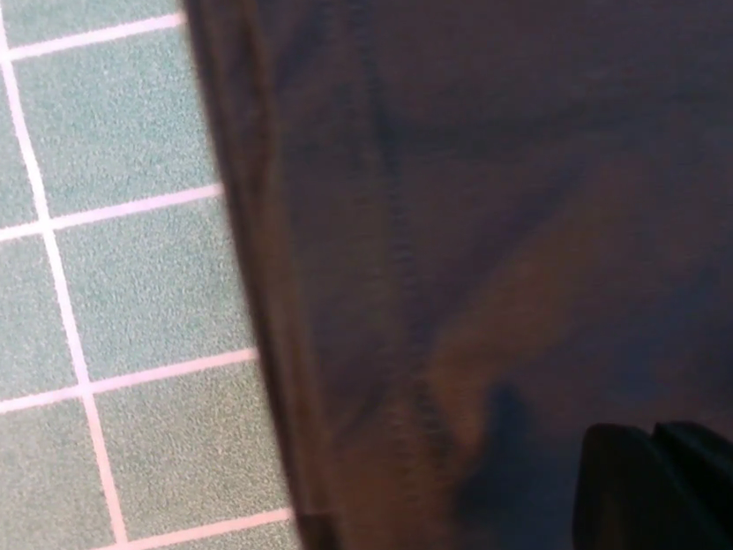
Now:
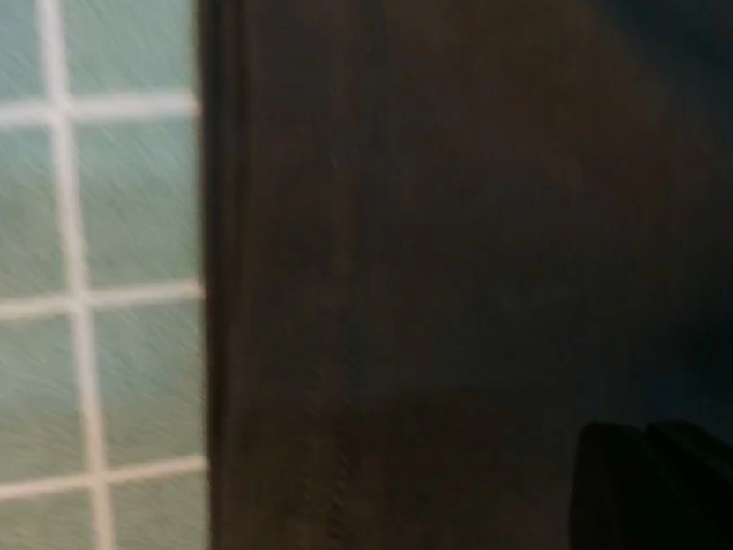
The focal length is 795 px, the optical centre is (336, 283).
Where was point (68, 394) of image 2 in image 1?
out of view
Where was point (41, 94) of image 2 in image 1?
out of view
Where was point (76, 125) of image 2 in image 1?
out of view
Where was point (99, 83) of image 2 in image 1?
out of view
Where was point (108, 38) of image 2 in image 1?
out of view
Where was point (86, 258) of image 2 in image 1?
out of view
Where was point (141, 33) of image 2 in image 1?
out of view
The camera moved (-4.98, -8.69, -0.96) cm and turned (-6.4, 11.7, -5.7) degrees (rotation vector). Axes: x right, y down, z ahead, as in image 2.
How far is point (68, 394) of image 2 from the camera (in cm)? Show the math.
In image 1: out of view, so can't triangulate
Depth ≈ 16.6 cm
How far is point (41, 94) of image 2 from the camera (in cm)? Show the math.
In image 1: out of view, so can't triangulate
Depth ≈ 15.6 cm
